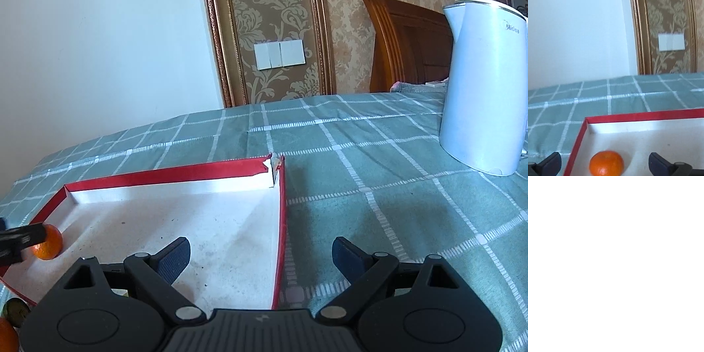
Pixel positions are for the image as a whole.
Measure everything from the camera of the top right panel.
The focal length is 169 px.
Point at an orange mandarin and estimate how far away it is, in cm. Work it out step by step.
Position in the image: (606, 166)
Opposite edges: (588, 166), (624, 166)
Span in pixels = 624 - 588 = 36 px
Actual span ≈ 4.5 cm
Distance from the camera = focal length × actual span / span in pixels = 169 × 4.5 / 36 = 21.1 cm
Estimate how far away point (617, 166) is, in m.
0.199
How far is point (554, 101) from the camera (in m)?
0.466
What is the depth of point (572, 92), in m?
0.523
